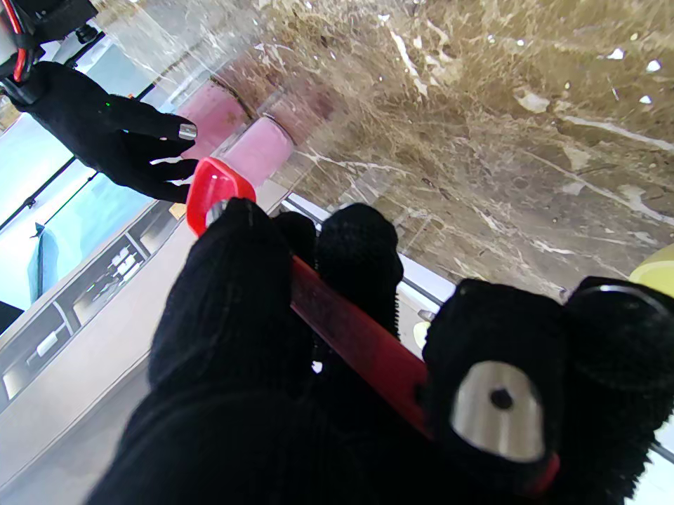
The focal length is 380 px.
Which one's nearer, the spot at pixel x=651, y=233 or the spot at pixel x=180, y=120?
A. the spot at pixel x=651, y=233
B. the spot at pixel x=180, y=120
A. the spot at pixel x=651, y=233

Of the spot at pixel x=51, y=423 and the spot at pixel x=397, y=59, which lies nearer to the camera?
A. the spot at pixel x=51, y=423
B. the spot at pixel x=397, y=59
B. the spot at pixel x=397, y=59

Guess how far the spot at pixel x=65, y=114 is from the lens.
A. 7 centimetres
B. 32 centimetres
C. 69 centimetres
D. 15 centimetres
B. 32 centimetres

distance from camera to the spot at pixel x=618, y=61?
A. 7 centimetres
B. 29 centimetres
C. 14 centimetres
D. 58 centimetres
C. 14 centimetres

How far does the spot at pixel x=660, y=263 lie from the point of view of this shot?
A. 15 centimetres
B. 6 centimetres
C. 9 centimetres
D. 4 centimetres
A. 15 centimetres

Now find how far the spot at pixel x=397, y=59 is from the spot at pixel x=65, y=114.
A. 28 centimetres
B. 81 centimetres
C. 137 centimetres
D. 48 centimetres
A. 28 centimetres

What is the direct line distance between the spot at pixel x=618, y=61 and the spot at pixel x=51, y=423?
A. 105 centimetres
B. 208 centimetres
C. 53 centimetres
A. 105 centimetres

